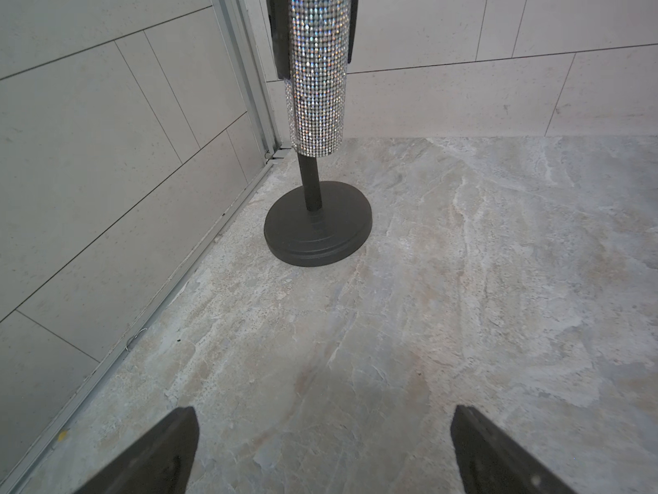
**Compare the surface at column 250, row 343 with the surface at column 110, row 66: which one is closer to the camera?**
the surface at column 250, row 343

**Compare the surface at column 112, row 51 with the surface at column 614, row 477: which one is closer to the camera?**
the surface at column 614, row 477

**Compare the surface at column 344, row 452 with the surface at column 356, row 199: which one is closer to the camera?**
the surface at column 344, row 452

